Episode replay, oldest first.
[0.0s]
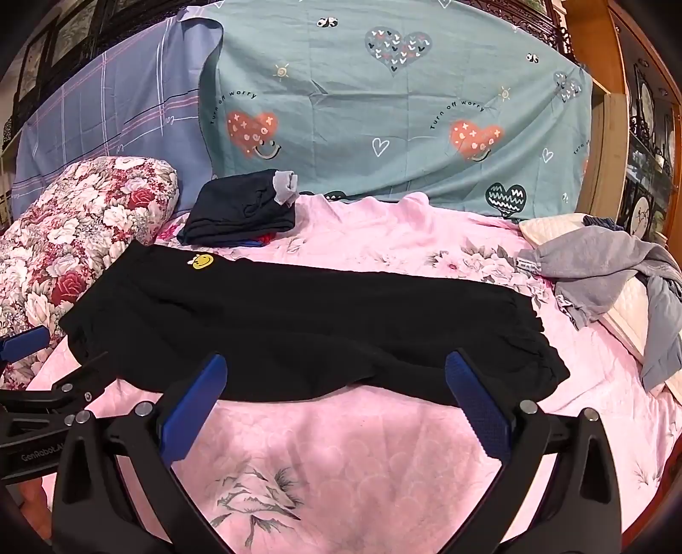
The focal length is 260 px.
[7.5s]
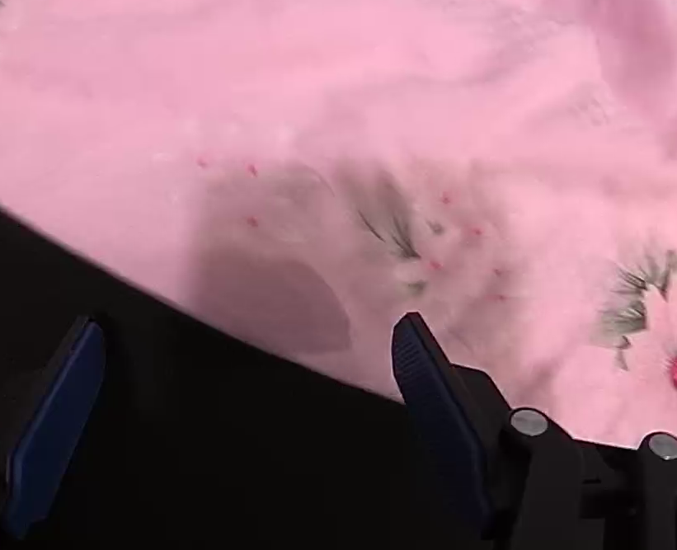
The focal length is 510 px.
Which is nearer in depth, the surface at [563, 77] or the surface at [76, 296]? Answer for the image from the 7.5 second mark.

The surface at [76, 296] is closer.

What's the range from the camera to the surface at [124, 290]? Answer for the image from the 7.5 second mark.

Close to 122 mm.

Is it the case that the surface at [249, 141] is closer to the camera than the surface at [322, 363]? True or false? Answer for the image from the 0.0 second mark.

False.

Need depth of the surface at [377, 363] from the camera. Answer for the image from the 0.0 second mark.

239 mm from the camera.

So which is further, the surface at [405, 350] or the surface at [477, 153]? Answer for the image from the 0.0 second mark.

The surface at [477, 153] lies farther out.

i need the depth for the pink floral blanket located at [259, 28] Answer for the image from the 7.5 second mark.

Estimated at 149 mm.

